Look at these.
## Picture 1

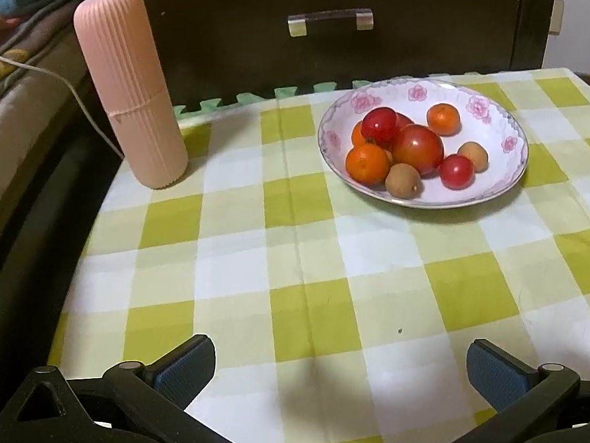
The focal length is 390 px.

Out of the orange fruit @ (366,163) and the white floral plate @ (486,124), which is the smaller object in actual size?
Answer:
the orange fruit
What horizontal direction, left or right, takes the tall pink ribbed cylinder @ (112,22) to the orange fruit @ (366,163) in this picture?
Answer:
right
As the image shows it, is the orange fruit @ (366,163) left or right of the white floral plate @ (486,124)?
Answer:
left
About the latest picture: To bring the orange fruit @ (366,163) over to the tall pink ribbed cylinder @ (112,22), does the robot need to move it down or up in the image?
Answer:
up
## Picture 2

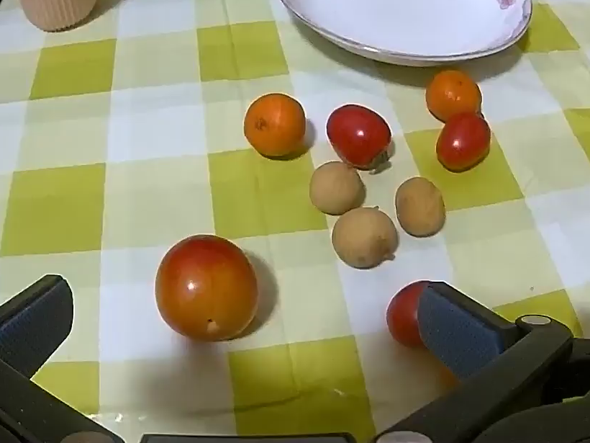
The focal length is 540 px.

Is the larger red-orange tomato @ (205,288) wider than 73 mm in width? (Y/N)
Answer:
N
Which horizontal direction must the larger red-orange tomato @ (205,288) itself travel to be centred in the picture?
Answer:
right
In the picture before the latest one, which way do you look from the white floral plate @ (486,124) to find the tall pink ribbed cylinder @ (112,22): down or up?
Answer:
up
